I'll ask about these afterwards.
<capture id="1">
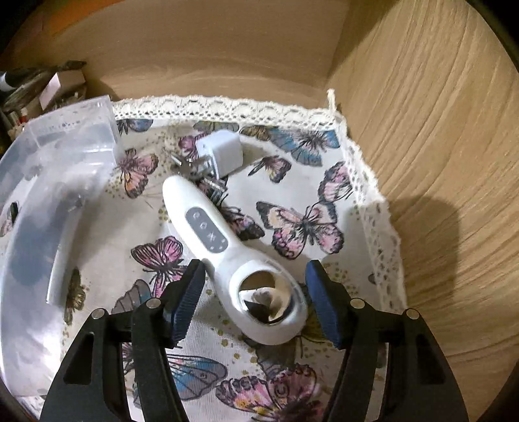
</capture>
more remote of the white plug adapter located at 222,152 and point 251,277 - The white plug adapter located at 222,152
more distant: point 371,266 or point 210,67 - Point 210,67
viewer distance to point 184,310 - 79 millimeters
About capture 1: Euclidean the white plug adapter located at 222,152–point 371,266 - 157 millimeters
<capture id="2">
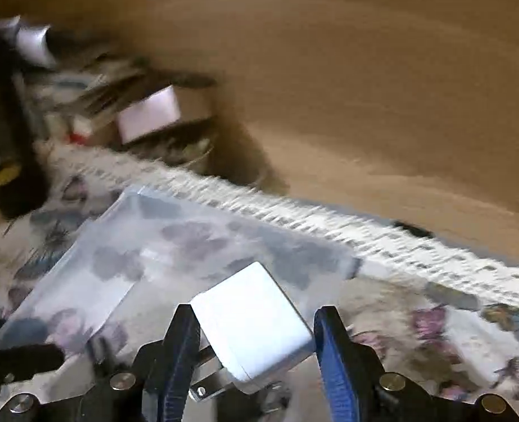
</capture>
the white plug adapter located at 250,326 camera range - 107 millimeters
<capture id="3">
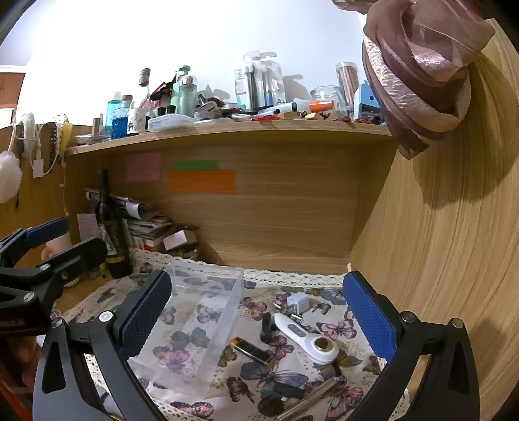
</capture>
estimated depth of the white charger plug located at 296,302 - 368 millimeters
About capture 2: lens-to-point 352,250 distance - 293 millimeters
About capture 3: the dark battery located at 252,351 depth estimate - 271 millimeters
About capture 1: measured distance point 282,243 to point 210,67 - 279 millimeters
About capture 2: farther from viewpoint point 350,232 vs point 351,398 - Point 350,232
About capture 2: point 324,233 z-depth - 300 millimeters
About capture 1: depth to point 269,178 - 186 millimeters
